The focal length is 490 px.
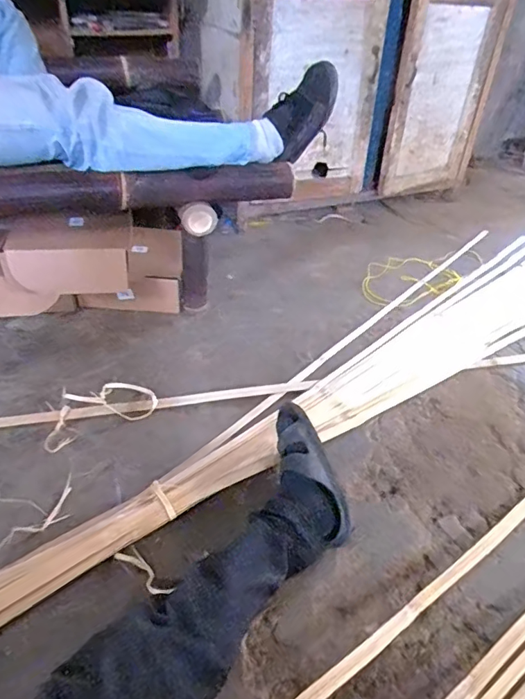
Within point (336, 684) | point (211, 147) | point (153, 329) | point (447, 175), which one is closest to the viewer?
point (336, 684)

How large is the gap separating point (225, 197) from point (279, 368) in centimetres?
43.3

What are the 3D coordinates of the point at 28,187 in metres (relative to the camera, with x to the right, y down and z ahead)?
(-0.542, -0.377, 1.134)

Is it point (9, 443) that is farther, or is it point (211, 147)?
point (211, 147)

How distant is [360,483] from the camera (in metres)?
0.887

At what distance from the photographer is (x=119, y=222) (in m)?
1.185

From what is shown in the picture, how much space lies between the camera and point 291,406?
86.2cm

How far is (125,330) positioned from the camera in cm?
122.5

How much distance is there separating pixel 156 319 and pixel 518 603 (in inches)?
37.31

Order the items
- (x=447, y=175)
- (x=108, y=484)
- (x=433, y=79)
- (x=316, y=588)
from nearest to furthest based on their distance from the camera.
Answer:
1. (x=316, y=588)
2. (x=108, y=484)
3. (x=433, y=79)
4. (x=447, y=175)

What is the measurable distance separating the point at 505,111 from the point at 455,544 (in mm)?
2104

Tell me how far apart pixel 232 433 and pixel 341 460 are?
21.6cm

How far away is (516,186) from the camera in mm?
1991

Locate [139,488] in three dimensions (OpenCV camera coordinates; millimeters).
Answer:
(-212, 240, 862)

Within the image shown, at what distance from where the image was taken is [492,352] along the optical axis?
117.5cm

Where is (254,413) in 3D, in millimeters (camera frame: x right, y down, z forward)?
(-15, 130, 1006)

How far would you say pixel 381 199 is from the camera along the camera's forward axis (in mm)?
1716

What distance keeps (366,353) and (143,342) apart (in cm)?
53.9

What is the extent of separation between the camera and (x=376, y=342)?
1.190 meters

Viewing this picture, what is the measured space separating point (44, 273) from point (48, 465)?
492 millimetres

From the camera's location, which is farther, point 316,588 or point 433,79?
point 433,79

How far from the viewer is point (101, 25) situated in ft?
4.134

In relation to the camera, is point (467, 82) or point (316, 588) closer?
point (316, 588)
